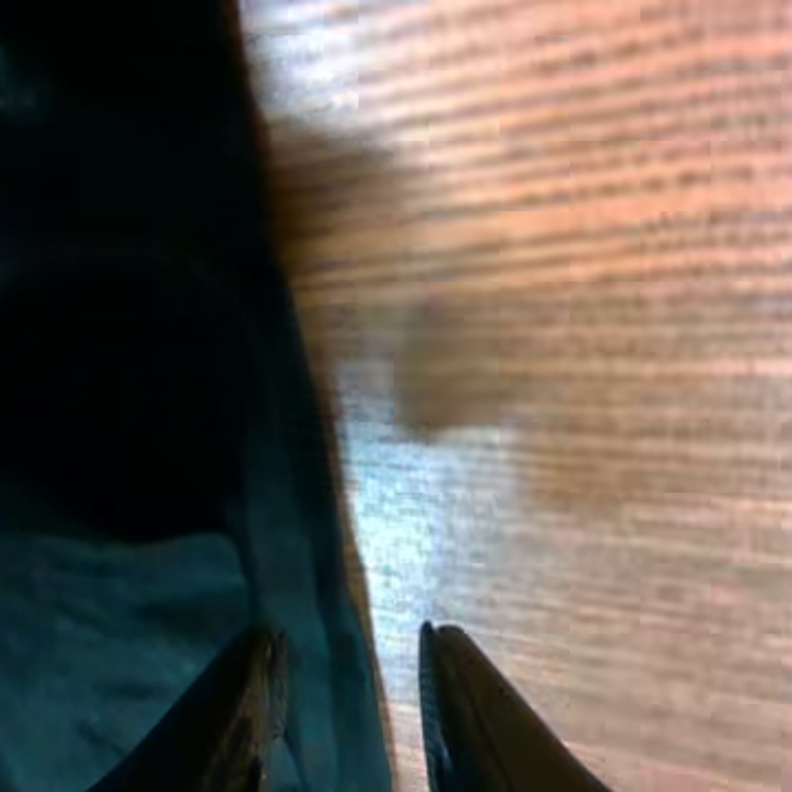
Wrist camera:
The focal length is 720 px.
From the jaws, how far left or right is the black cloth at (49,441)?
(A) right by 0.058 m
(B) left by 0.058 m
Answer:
B
